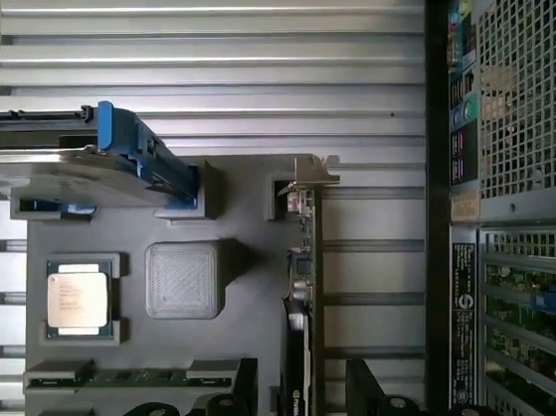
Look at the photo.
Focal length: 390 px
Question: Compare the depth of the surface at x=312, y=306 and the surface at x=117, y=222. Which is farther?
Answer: surface at x=117, y=222

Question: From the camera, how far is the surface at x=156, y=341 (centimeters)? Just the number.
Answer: 27.9

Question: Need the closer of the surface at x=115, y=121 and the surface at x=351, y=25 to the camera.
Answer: surface at x=115, y=121

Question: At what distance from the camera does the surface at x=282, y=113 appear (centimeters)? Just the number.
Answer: 30.0

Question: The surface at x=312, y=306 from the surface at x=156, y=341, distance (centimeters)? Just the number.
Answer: 13.3

